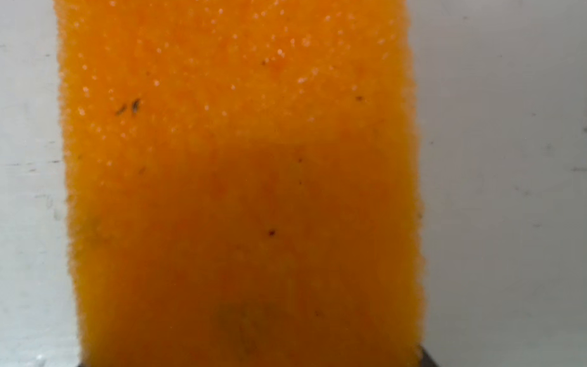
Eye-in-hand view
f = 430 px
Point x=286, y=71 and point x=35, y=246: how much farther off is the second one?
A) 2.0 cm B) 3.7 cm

B

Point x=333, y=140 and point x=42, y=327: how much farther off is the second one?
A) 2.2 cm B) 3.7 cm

B

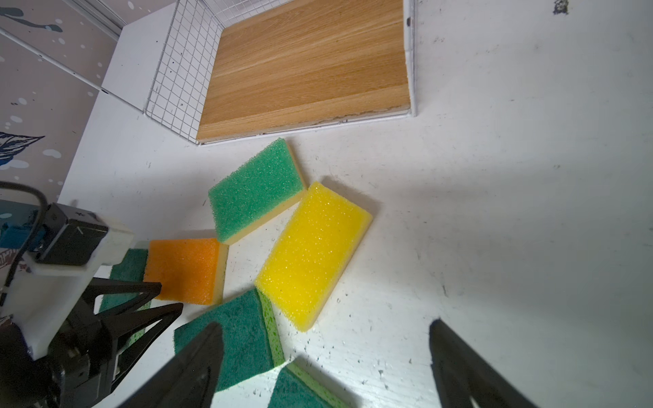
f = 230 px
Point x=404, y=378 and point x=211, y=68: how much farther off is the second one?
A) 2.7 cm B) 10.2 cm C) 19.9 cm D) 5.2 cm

C

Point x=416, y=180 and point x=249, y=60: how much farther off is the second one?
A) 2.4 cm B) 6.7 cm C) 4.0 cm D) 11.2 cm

D

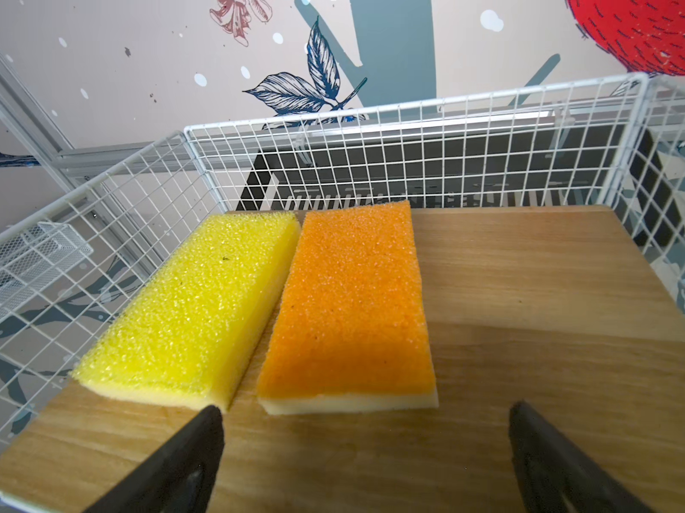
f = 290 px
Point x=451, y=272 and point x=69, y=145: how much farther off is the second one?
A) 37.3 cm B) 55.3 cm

A

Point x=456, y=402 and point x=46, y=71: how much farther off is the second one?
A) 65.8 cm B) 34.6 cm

B

